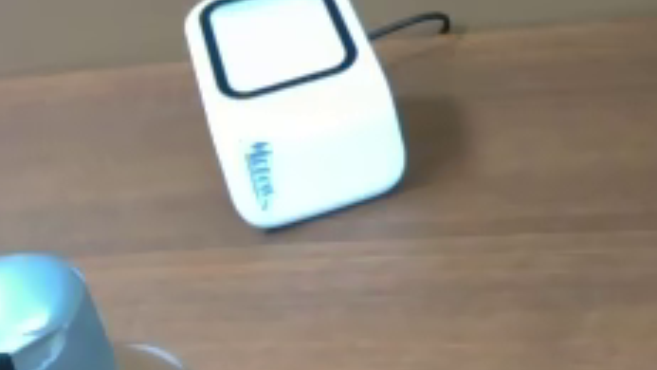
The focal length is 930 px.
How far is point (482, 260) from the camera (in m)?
0.41
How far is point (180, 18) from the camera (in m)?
0.66
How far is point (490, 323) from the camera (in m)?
0.37
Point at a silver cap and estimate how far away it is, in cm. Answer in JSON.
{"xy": [12, 305], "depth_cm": 15.9}
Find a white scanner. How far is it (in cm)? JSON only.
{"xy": [297, 101], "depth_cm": 45.1}
